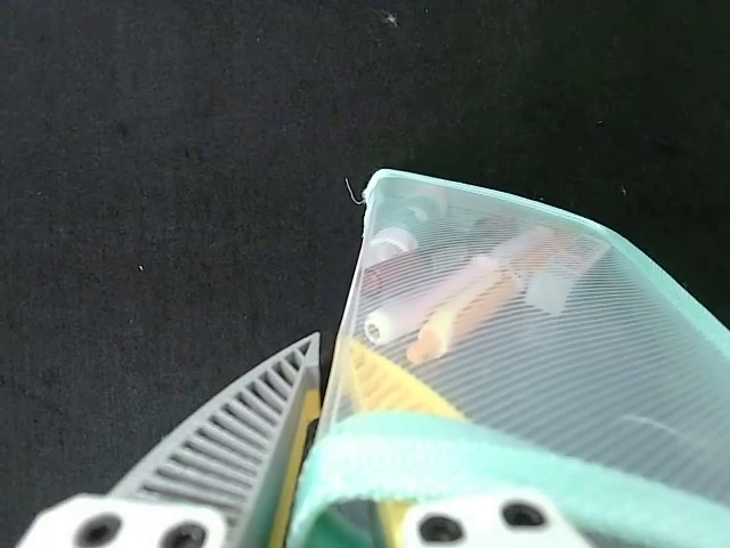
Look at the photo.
camera to pixel (151, 360) distance pls
Answer:
approximately 25.6 cm
What depth does the camera see pixel (305, 111) at?
Answer:
approximately 23.5 cm
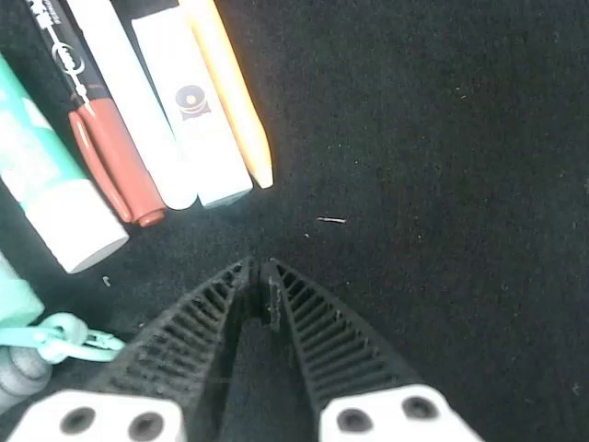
camera to pixel (353, 100) distance pls
Answer:
approximately 14.7 cm
What depth does the camera see pixel (280, 153) at?
Answer:
approximately 14.3 cm
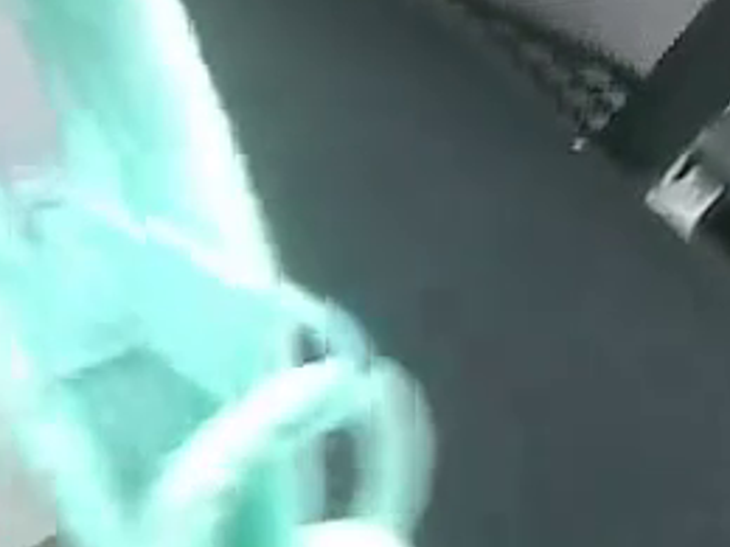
camera to pixel (506, 96) distance pls
Answer:
approximately 50.0 cm
What depth does the camera see pixel (487, 158) at?
Answer:
approximately 47.1 cm
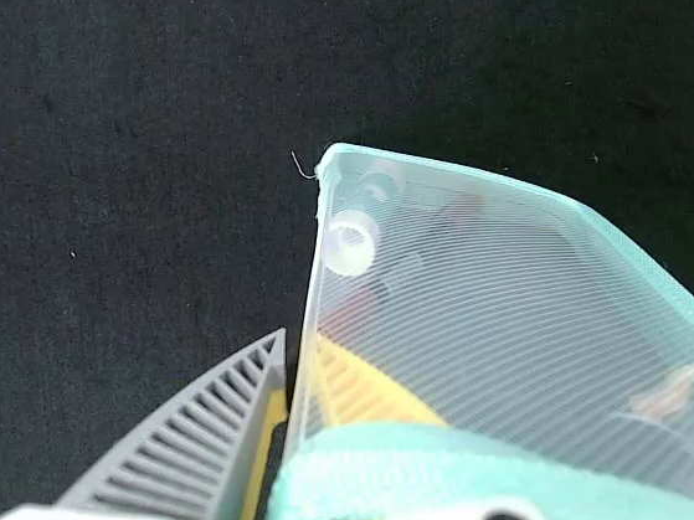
camera to pixel (260, 138) distance pls
Answer:
approximately 24.2 cm
What depth does the camera see pixel (207, 340) at?
Answer:
approximately 25.7 cm
